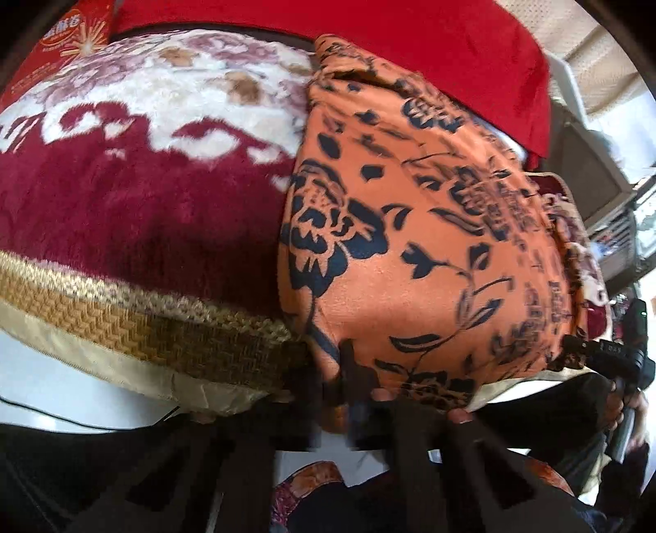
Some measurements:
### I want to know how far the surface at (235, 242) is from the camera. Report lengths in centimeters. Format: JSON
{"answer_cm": 11.8}

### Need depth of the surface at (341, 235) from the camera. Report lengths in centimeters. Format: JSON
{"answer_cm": 11.3}

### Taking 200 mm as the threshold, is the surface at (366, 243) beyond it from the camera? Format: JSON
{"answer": false}

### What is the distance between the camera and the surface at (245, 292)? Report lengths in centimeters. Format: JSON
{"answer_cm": 11.5}

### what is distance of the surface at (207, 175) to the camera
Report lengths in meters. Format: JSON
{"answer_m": 0.125}

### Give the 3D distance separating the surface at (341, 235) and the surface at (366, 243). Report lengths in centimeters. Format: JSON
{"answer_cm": 1.2}

